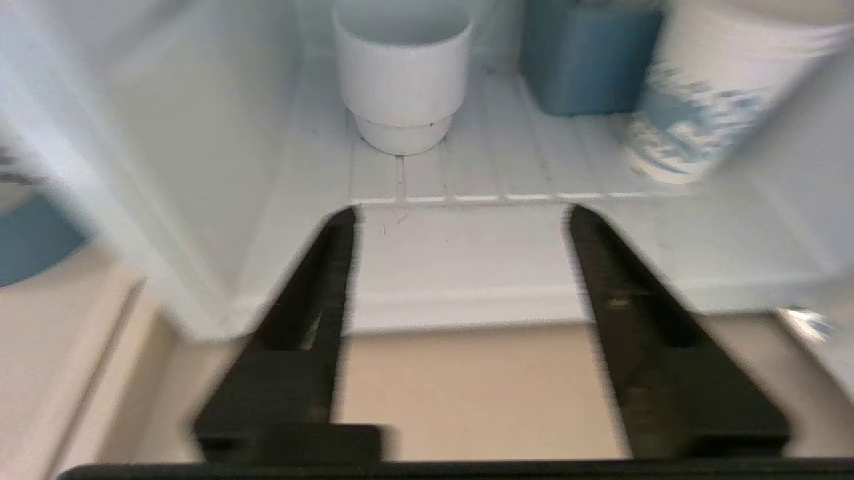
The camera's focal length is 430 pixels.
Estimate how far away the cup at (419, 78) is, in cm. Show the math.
Real span ~ 7.6 cm
Edge pixels: (339, 78), (467, 78)
Span in the image = 467 - 339 = 128 px
Depth = focal length * real span / span in the image = 430 * 7.6 / 128 = 25.5 cm
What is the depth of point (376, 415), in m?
0.233
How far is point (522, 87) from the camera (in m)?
0.333
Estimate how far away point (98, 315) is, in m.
0.260
